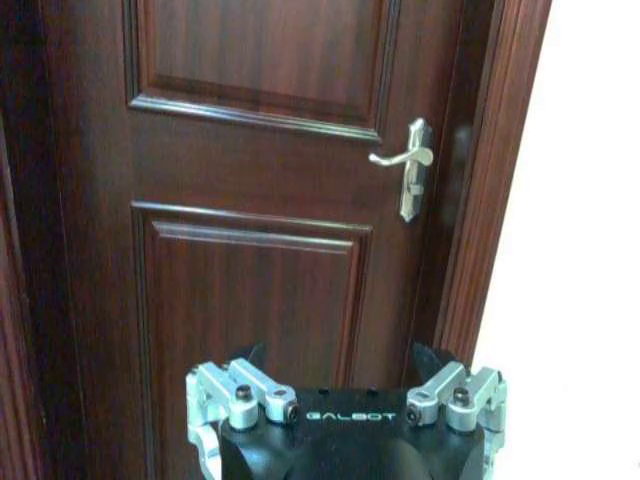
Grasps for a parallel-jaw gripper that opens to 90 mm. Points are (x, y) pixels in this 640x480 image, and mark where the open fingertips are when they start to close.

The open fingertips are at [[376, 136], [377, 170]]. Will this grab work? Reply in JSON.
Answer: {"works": false, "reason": "off_balance"}

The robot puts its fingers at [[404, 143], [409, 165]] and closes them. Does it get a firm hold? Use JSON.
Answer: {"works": true}

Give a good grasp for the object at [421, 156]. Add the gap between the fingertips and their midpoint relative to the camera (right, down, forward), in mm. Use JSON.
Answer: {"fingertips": [[395, 143], [395, 167]], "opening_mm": 32, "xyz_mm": [131, -121, 598]}

